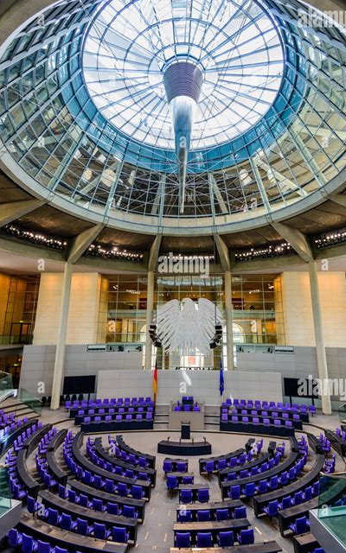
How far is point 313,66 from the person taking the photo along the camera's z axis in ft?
47.2

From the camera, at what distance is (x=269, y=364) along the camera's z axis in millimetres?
25737

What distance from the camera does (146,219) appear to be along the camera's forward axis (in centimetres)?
2610

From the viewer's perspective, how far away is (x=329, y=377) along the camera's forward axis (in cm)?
2426

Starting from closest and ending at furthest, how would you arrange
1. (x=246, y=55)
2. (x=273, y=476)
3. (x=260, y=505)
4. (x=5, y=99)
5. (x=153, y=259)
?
(x=260, y=505) → (x=273, y=476) → (x=5, y=99) → (x=246, y=55) → (x=153, y=259)

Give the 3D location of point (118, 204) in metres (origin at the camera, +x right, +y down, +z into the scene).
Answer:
(-4.46, -5.97, 24.88)

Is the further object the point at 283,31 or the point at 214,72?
the point at 214,72

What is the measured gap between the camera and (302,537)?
7762 millimetres

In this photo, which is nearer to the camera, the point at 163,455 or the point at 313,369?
the point at 163,455

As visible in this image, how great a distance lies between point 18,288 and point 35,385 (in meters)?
11.4

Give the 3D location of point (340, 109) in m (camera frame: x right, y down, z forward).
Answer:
(8.42, -8.38, 14.80)

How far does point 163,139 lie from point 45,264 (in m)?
15.1

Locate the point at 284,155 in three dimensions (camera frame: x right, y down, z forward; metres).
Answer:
(7.81, -8.49, 20.68)

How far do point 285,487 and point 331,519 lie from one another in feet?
16.6

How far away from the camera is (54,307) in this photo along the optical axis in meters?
29.6

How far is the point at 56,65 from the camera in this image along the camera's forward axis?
16.4 metres

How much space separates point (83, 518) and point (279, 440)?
13975 mm

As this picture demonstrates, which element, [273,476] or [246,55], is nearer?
[273,476]

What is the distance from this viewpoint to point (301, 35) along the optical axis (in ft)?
45.5

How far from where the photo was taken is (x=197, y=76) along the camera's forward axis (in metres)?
17.5

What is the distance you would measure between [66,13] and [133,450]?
19151mm

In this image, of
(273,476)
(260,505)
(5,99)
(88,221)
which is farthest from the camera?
(88,221)

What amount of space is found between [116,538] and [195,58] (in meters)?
22.5
